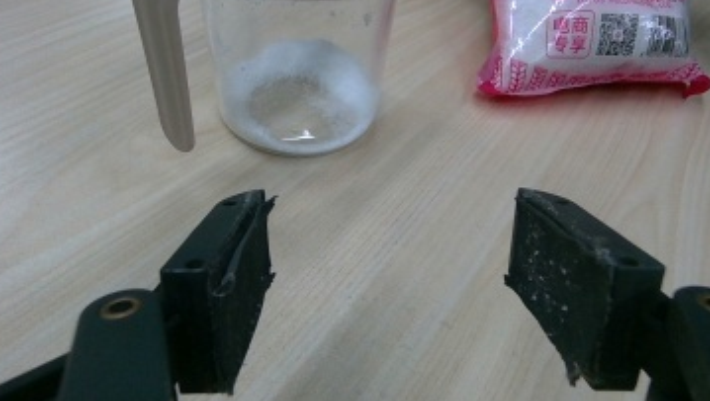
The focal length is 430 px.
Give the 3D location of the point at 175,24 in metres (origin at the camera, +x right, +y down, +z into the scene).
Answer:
(-0.053, -0.052, 0.125)

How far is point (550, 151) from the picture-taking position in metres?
0.217

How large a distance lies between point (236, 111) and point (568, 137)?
0.170 metres

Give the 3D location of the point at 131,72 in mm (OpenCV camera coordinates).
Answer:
(-117, -67, 221)

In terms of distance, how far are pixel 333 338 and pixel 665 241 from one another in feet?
0.498

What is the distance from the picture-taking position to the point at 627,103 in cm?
25.4

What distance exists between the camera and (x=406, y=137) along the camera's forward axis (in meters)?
0.211

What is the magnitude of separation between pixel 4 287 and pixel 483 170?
0.191 m

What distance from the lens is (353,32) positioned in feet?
0.499

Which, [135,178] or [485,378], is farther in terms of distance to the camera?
[135,178]

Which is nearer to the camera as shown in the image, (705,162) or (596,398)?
(596,398)

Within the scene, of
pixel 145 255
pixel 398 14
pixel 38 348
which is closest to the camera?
pixel 38 348

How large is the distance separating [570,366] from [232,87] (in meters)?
0.150

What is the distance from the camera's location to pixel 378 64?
0.180 m

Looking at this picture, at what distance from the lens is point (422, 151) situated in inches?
8.11

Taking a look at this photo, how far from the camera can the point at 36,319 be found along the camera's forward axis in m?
0.135

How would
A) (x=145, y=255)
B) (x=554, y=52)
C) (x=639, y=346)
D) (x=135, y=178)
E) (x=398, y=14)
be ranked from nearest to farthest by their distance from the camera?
1. (x=639, y=346)
2. (x=145, y=255)
3. (x=135, y=178)
4. (x=554, y=52)
5. (x=398, y=14)

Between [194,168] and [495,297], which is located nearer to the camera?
[495,297]

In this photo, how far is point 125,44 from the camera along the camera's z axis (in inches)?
9.30

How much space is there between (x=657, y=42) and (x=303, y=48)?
203 millimetres

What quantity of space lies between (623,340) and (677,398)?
0.011m

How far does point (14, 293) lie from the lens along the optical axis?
139 millimetres

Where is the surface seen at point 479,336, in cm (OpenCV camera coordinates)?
(4.3, 4.7, 14.8)
